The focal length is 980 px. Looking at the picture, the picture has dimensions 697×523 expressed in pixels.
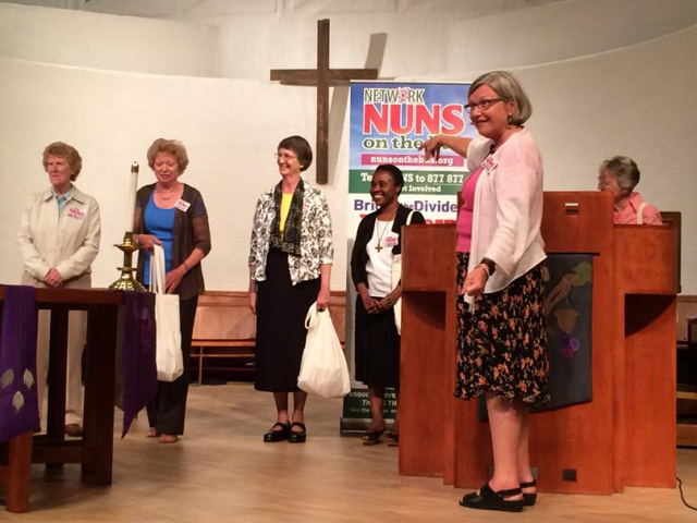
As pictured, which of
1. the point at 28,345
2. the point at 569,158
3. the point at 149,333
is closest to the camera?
the point at 28,345

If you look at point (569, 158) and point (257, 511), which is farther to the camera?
point (569, 158)

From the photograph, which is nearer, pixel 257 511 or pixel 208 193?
pixel 257 511

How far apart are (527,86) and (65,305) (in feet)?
19.9

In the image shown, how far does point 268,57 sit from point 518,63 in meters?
2.37

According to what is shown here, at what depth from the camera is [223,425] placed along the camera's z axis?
5797 millimetres

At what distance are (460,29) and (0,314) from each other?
259 inches

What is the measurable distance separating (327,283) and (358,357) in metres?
0.53

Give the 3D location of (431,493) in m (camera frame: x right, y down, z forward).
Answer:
(0.31, 0.86, 3.66)

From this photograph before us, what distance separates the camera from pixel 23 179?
8.83 metres

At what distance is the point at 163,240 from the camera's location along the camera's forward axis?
5.12 m

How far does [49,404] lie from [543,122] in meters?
5.72

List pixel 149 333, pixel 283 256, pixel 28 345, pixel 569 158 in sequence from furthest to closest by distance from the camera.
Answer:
pixel 569 158
pixel 283 256
pixel 149 333
pixel 28 345

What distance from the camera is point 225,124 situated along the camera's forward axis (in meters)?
9.21

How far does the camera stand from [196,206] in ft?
17.0

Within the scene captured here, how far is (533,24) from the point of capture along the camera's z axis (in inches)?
338

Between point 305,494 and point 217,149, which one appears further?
point 217,149

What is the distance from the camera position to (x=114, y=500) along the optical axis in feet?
10.9

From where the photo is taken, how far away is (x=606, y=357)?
3797mm

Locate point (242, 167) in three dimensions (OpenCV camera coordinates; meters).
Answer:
(-0.99, -0.88, 9.20)

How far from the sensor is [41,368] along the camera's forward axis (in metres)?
5.02

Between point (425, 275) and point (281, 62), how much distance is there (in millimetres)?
5651

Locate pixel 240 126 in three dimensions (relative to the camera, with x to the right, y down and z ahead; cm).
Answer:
(-101, -126, 920)
